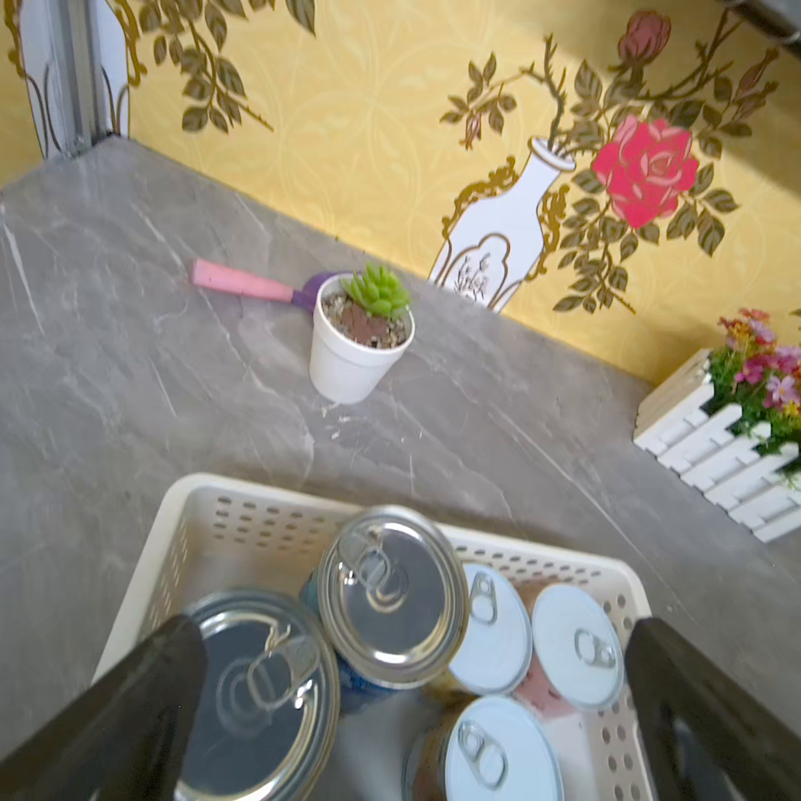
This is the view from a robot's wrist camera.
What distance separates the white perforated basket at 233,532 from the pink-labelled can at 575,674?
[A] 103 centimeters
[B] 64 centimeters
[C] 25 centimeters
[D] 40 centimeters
C
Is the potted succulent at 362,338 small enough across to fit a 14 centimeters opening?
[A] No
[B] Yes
B
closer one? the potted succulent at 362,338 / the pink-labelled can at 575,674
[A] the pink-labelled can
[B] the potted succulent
A
